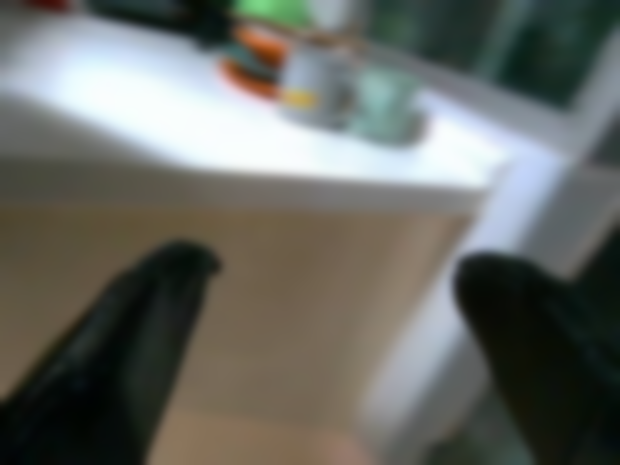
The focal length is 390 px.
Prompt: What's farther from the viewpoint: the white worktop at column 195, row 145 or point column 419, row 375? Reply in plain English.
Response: Point column 419, row 375.

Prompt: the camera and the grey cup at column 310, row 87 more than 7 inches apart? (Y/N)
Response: Y

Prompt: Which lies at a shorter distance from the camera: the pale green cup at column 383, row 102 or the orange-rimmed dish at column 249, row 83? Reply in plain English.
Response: That would be the pale green cup.

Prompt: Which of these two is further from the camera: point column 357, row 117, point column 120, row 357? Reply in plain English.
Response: That's point column 357, row 117.

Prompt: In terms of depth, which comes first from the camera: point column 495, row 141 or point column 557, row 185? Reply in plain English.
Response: Point column 557, row 185 is in front.

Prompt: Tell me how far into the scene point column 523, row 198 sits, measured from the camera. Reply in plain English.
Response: I'd estimate 15.4 inches.

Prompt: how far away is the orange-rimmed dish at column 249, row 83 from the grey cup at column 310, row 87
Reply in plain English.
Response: I'd say 4.6 inches.

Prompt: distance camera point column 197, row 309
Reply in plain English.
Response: It's 3.7 inches away.

